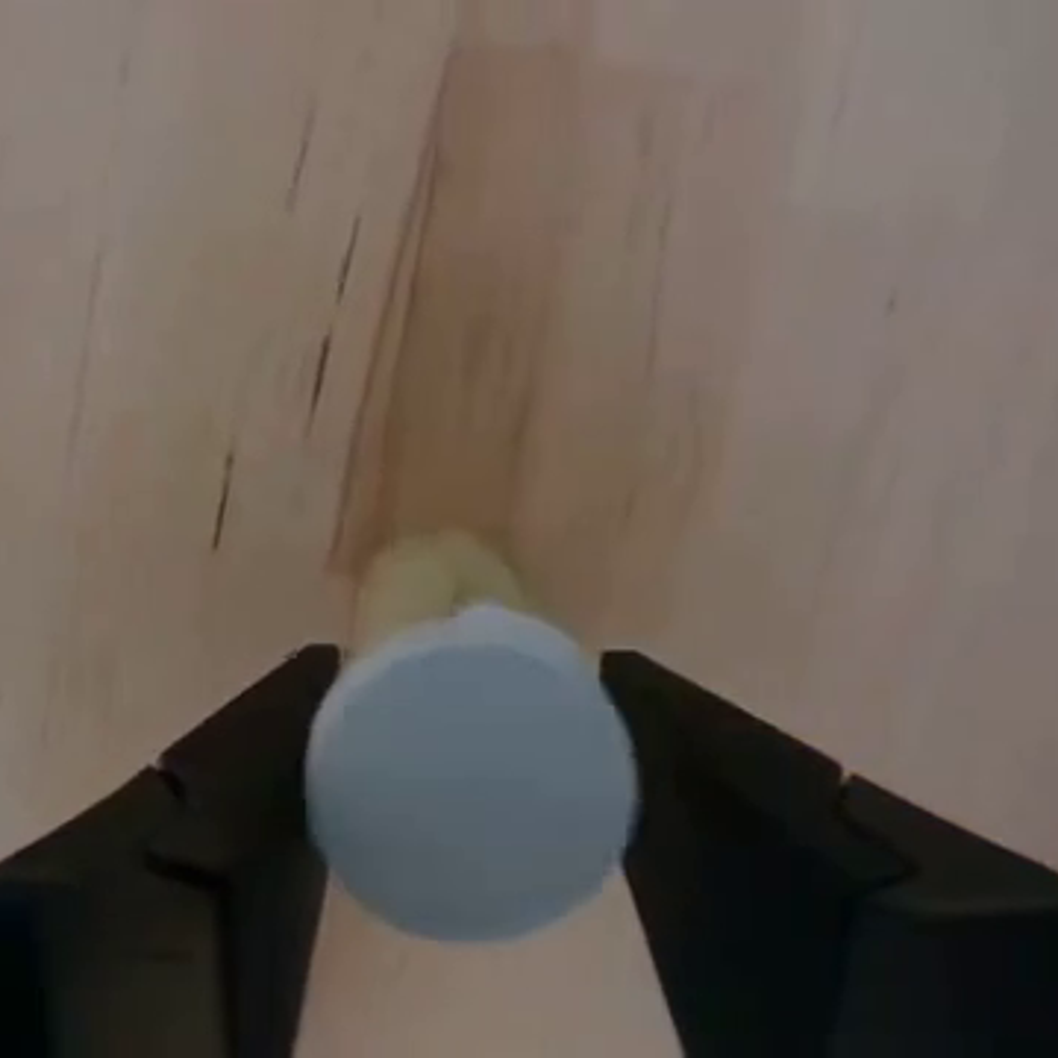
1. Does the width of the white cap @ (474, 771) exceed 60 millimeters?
No.
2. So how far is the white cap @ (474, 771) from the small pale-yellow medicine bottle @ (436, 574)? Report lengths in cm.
The direct distance between the white cap @ (474, 771) and the small pale-yellow medicine bottle @ (436, 574) works out to 5.1 centimeters.
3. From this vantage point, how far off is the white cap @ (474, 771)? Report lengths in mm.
The camera is separated from the white cap @ (474, 771) by 71 millimeters.
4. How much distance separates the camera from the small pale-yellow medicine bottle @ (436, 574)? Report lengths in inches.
In camera coordinates, the small pale-yellow medicine bottle @ (436, 574) has a depth of 4.7 inches.
